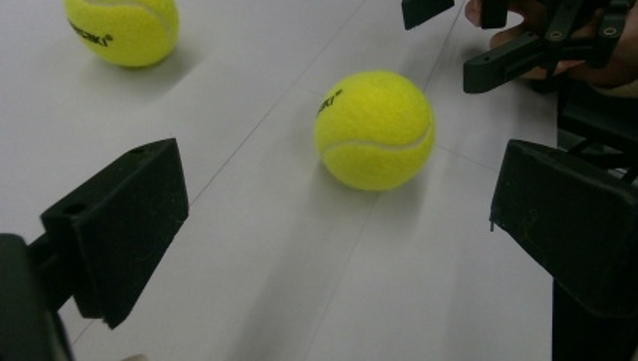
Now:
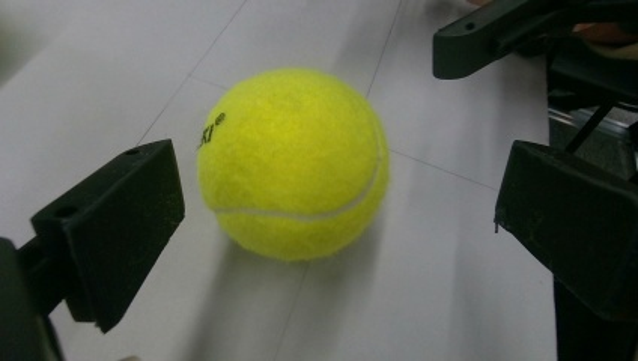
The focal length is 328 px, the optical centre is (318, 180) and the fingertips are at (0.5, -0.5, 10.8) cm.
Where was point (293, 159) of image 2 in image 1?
[383, 112]
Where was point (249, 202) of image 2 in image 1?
[354, 135]
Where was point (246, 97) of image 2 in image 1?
[355, 80]
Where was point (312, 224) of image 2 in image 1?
[389, 152]
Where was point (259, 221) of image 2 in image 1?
[359, 148]
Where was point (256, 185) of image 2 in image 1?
[360, 125]
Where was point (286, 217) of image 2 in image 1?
[375, 145]
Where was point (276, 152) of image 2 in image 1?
[373, 107]
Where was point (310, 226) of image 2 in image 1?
[388, 153]
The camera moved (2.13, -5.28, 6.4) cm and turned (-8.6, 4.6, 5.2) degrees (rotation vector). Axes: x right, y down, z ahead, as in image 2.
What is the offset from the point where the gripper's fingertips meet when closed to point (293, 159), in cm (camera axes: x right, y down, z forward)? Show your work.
Match in image 1: (383, 112)
Lens distortion: small
With the camera's turn undone = (383, 112) rotated by (8.6, -4.6, -5.2) degrees = (349, 55)
Parallax in y = 55 − 159 = -104 px
Pixels from centre = 55 − 180 = -125 px
Depth = (focal length × move down − pixels from centre × move ahead) ÷ parallax = (328 × (-5.28) − (-125) × 6.4) ÷ (-104) = (-1731.84 − (-800)) ÷ (-104) = -931.84 ÷ (-104) = 9.0 cm
Right of the camera = (x − centre x) × depth ÷ focal length = (293 − 318) × 9.0 ÷ 328 = -0.7 cm
Down from the camera = (y − centre y) × depth ÷ focal length = (159 − 180) × 9.0 ÷ 328 = -0.6 cm
Offset = (right, down, depth) − fingertips = (-0.7, -0.6, 9.0) − (0.5, -0.5, 10.8) = (-1.2, -0.1, -1.8) cm
Between the fingers? yes
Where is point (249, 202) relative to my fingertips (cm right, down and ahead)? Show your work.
Match in image 1: (354, 135)
Lens distortion: small
With the camera's turn undone = (354, 135) rotated by (8.6, -4.6, -5.2) degrees = (322, 82)
Parallax in y = 82 − 202 = -120 px
Pixels from centre = 82 − 180 = -98 px
Depth = (focal length × move down − pixels from centre × move ahead) ÷ parallax = (328 × (-5.28) − (-98) × 6.4) ÷ (-120) = (-1731.84 − (-627.2)) ÷ (-120) = -1104.64 ÷ (-120) = 9.2 cm
Right of the camera = (x − centre x) × depth ÷ focal length = (249 − 318) × 9.2 ÷ 328 = -1.9 cm
Down from the camera = (y − centre y) × depth ÷ focal length = (202 − 180) × 9.2 ÷ 328 = 0.6 cm
Offset = (right, down, depth) − fingertips = (-1.9, 0.6, 9.2) − (0.5, -0.5, 10.8) = (-2.4, 1.1, -1.6) cm
Between the fingers? maybe
